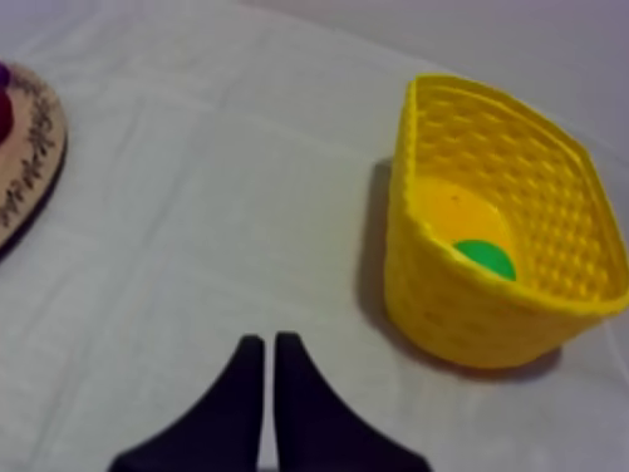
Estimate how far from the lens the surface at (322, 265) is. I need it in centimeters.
34.2 centimeters.
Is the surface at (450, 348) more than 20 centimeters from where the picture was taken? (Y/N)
Y.
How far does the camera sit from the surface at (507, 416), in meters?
0.301 meters.
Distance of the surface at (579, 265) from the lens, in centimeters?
33.6 centimeters.
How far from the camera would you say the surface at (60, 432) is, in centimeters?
21.6 centimeters.
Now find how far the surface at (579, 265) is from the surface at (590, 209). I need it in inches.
1.8 inches.
